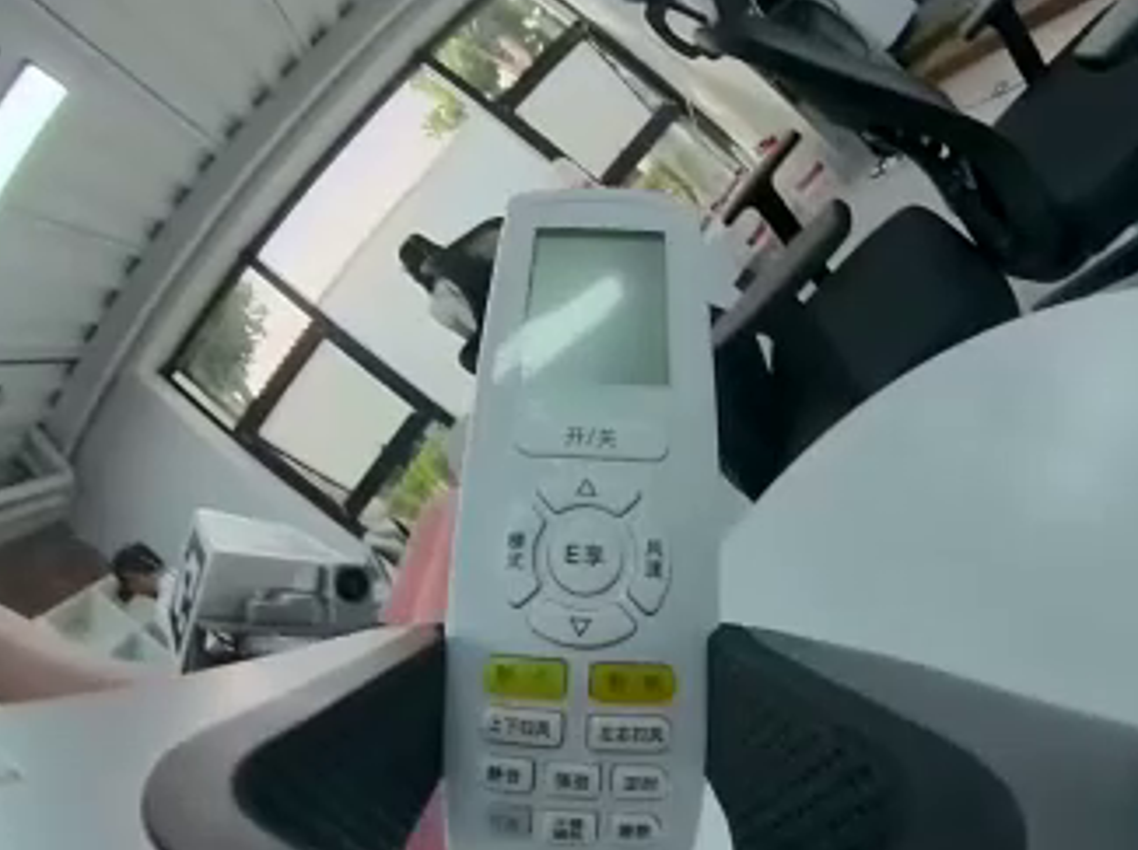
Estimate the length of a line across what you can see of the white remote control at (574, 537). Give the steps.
Real span ≈ 4.7 cm
Opposite edges: (459, 524), (717, 555)
Span in the image = sqrt((717 - 459)^2 + (555 - 524)^2) = 260 px
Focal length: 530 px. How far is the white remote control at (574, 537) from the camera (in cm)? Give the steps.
Distance = focal length * real span / span in the image = 530 * 4.7 / 260 = 9.6 cm
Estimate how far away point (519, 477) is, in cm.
9.5
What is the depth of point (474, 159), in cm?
324.4
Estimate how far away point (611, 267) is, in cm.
10.5
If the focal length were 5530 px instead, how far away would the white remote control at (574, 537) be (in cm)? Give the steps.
Distance = focal length * real span / span in the image = 5530 * 4.7 / 260 = 100.0 cm
